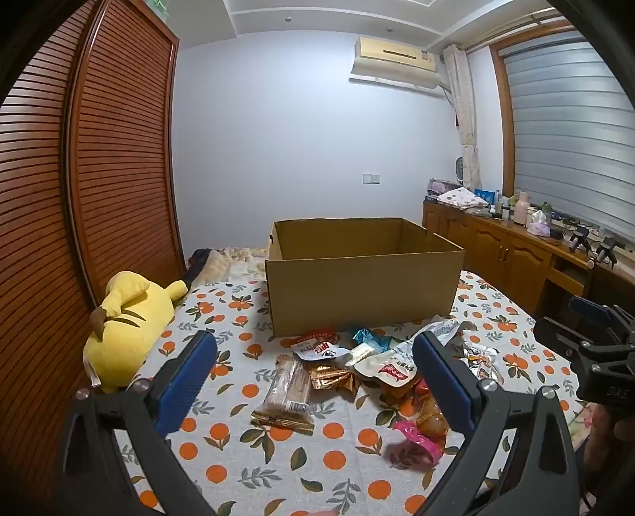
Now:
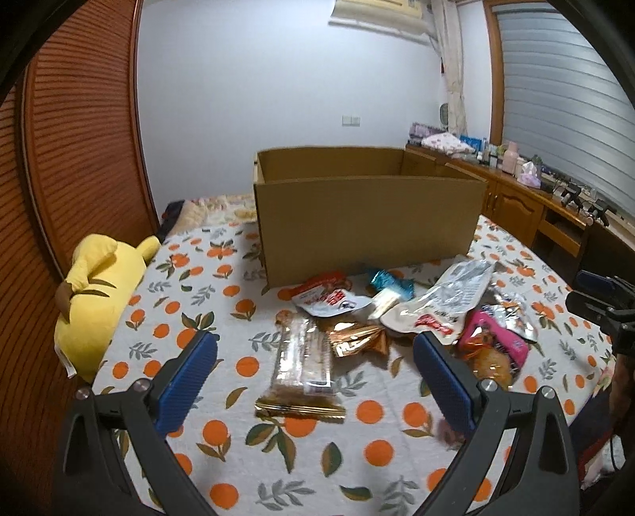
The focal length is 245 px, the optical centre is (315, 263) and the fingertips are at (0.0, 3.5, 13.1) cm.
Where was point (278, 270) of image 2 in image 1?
[282, 324]
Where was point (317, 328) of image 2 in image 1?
[303, 368]
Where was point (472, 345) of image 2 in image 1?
[424, 389]
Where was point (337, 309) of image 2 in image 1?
[321, 356]
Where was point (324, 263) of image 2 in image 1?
[321, 321]
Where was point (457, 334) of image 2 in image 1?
[408, 379]
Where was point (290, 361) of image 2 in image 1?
[280, 388]
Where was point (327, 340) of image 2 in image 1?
[308, 376]
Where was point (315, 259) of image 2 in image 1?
[311, 318]
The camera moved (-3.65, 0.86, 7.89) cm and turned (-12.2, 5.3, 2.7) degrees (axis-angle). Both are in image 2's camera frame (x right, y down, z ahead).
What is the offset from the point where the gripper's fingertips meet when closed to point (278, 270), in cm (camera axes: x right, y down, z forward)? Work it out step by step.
Match in image 1: (282, 324)
Lens distortion: too large to triangulate
Estimated depth ≈ 26.6 cm
Right of the camera = (x - centre x) * depth / focal length = (278 - 315) * 26.6 / 245 = -4.0 cm
Down from the camera = (y - centre y) * depth / focal length = (270 - 263) * 26.6 / 245 = 0.8 cm
From the fingertips = (right, down, depth) - fingertips = (-4.0, 0.8, 26.6) - (0.0, 3.5, 13.1) = (-4.0, -2.7, 13.5) cm
Between the fingers? no
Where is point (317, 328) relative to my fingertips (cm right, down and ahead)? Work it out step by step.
Match in image 1: (303, 368)
Lens distortion: small
Corrected for the turn = (303, 368) rotated by (12.2, -5.3, -2.7) degrees = (285, 312)
Disparity in x = 285 - 317 = -32 px
Pixels from centre = 285 - 315 = -30 px
Depth = (focal length * move right - pixels from centre * move ahead) / disparity = (245 * (-3.65) - (-30) * 7.89) / (-32) = (-894.25 - (-236.7)) / (-32) = -657.55 / (-32) = 20.5 cm
Right of the camera ≈ 0.2 cm
Down from the camera ≈ 5.6 cm
From the fingertips = (right, down, depth) - fingertips = (0.2, 5.6, 20.5) - (0.0, 3.5, 13.1) = (0.2, 2.1, 7.4) cm
Between the fingers? no
